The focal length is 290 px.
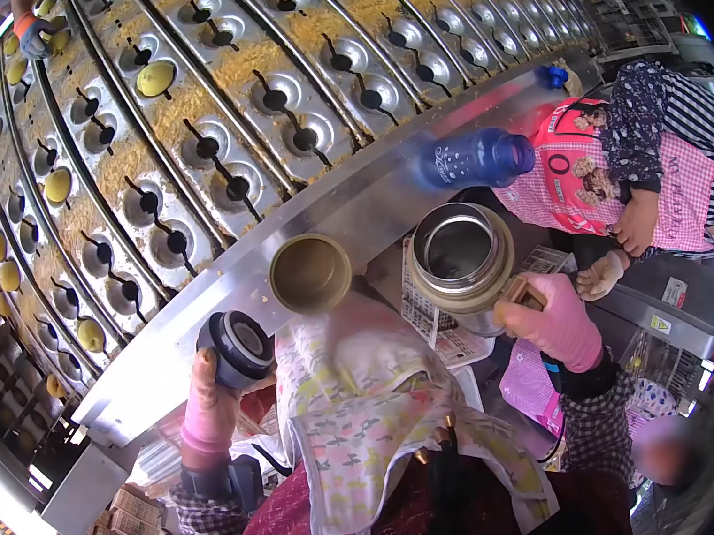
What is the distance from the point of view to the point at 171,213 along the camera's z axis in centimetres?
40.2

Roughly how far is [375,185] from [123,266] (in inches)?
18.47

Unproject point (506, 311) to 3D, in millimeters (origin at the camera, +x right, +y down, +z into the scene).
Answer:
(134, 38, 231)

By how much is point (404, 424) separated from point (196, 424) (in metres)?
0.22

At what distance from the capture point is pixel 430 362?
390mm

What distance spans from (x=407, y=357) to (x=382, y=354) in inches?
1.46

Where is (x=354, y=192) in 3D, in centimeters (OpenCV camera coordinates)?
(-0.4, -12.1, 45.4)

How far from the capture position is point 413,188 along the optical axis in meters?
0.49

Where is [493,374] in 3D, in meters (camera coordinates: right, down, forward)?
(0.850, 0.639, 1.545)

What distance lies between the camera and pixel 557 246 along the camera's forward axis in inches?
61.71

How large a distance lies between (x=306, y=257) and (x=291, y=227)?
0.05 meters

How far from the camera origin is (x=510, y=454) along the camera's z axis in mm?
194

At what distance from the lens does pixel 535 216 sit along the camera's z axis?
2.461ft

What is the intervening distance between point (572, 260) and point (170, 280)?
1.77 metres

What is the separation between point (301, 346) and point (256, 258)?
16.7 centimetres

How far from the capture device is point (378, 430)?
0.22 meters

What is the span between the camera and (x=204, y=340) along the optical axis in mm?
257

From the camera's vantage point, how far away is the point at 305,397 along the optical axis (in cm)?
37.9
